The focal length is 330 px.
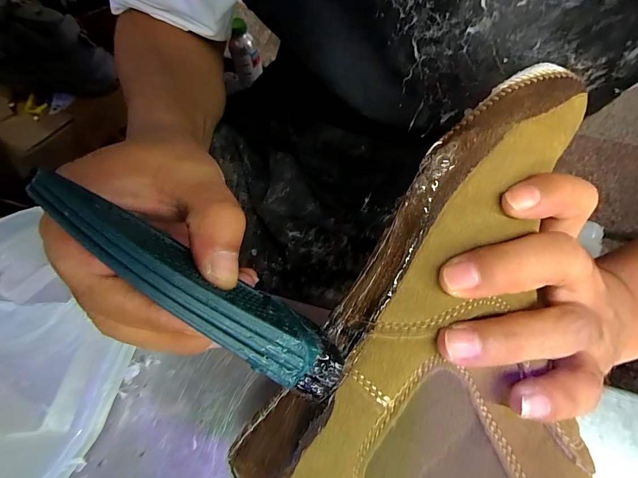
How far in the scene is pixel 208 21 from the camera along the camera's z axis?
0.947ft

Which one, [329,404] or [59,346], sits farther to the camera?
[59,346]

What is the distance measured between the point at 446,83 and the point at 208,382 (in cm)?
26.1

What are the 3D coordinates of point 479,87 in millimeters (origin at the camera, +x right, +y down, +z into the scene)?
(104, -98, 214)

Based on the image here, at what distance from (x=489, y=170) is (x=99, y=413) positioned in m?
0.263

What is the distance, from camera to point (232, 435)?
0.216m

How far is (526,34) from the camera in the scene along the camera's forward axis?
173 millimetres

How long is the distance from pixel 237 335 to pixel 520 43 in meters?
0.207

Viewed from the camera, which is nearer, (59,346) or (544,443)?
(544,443)

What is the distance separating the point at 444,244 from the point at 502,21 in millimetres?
122

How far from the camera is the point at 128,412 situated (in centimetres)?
22.2

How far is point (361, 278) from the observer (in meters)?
0.167

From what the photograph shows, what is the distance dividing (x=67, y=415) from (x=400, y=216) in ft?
0.715

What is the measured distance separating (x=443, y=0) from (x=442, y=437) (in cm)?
21.0

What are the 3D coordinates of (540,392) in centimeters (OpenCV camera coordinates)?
(8.5, 5.9, 12.6)

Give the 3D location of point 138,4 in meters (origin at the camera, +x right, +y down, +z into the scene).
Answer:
(-0.157, -0.204, 0.287)

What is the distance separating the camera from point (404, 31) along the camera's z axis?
0.196 m

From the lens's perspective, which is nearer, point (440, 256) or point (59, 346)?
point (440, 256)

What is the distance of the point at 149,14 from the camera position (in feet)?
0.962

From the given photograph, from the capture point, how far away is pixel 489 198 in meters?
0.145

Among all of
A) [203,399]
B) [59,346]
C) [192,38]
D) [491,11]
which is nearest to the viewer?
[491,11]

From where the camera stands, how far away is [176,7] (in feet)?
0.889

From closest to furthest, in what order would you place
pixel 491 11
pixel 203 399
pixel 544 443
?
1. pixel 544 443
2. pixel 491 11
3. pixel 203 399
